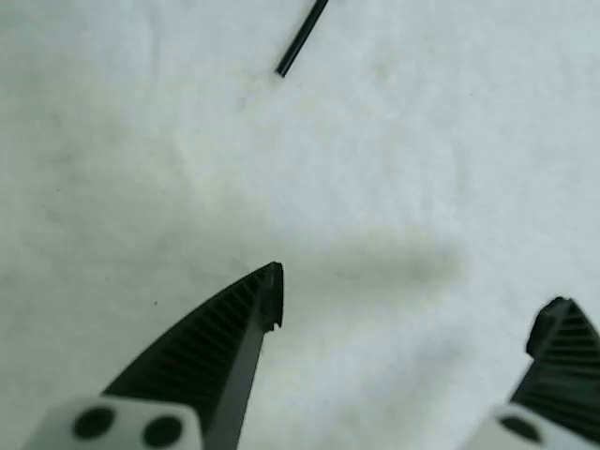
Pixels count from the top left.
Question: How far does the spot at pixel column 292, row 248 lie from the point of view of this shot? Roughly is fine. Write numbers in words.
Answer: Fourteen centimetres

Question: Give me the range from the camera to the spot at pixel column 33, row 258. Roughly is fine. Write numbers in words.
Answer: Fourteen centimetres

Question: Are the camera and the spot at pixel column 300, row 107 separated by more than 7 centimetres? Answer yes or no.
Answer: Yes

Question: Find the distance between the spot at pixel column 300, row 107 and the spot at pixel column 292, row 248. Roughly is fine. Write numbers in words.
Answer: Five centimetres

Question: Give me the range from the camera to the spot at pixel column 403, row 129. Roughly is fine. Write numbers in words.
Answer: Fourteen centimetres

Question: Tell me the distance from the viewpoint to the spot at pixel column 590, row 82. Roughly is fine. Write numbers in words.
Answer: Fourteen centimetres

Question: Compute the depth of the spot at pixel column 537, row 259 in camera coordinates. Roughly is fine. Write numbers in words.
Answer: Fourteen centimetres

